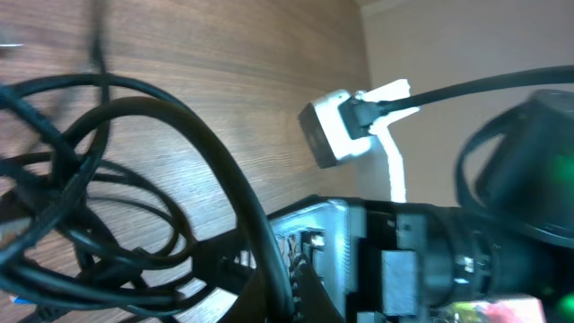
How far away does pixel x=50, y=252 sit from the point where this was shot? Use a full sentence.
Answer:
Pixel x=50, y=252 sits 20 cm from the camera.
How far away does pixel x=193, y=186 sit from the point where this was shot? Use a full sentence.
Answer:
Pixel x=193, y=186 sits 31 cm from the camera.
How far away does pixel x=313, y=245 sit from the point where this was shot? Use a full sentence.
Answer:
Pixel x=313, y=245 sits 14 cm from the camera.
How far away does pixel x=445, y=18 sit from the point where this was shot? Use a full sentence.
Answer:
Pixel x=445, y=18 sits 72 cm from the camera.
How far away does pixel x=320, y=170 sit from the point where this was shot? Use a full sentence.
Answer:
Pixel x=320, y=170 sits 54 cm from the camera.
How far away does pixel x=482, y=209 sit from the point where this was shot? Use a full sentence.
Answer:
Pixel x=482, y=209 sits 16 cm from the camera.
